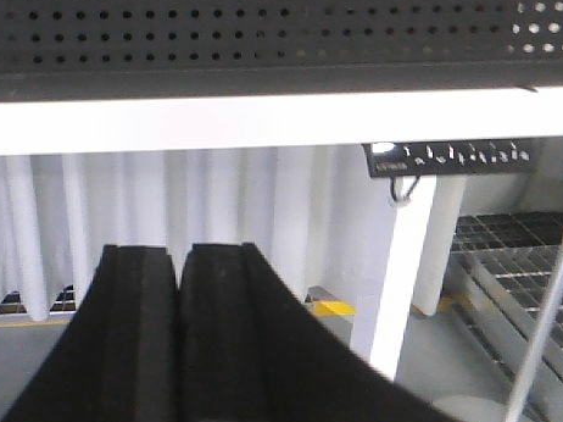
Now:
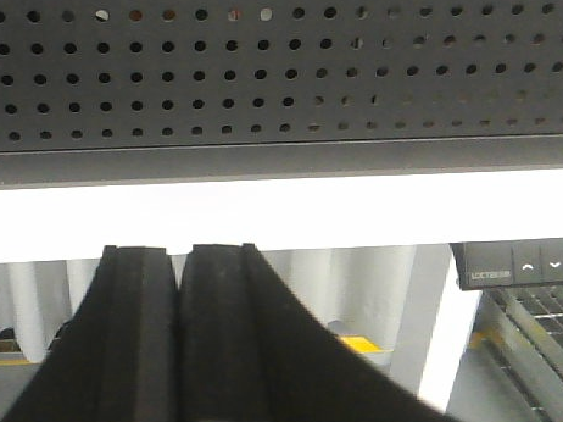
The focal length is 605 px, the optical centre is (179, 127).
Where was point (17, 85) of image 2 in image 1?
[41, 20]
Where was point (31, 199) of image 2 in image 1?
[49, 108]
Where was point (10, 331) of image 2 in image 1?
[15, 295]
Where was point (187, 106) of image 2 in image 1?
[164, 38]
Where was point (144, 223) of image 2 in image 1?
[133, 126]
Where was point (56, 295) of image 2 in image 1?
[58, 261]
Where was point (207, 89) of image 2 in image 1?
[179, 24]
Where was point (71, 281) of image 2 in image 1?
[73, 244]
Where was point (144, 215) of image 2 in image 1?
[133, 120]
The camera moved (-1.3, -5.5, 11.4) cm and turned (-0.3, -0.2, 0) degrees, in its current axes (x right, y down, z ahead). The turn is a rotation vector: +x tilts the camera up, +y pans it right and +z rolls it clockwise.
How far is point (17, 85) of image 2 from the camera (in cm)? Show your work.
Match in image 1: (41, 20)
Lens distortion: small
Without the rotation = (41, 20) rotated by (0.3, 0.2, 0) degrees = (43, 17)
Shift in y = 17 − 85 = -68 px
Pixels from centre = 17 − 127 = -110 px
Depth = (focal length × move down − pixels from centre × move ahead) / shift = (605 × (-5.5) − (-110) × 11.4) / (-68) = (-3327.5 − (-1254)) / (-68) = -2073.5 / (-68) = 30.5 cm
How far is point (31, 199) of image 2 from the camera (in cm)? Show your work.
Match in image 1: (49, 108)
Lens distortion: small
Without the rotation = (49, 108) rotated by (0.3, 0.2, 0) degrees = (51, 105)
Shift in y = 105 − 199 = -94 px
Pixels from centre = 105 − 127 = -22 px
Depth = (focal length × move down − pixels from centre × move ahead) / shift = (605 × (-5.5) − (-22) × 11.4) / (-94) = (-3327.5 − (-250.8)) / (-94) = -3076.7 / (-94) = 32.7 cm
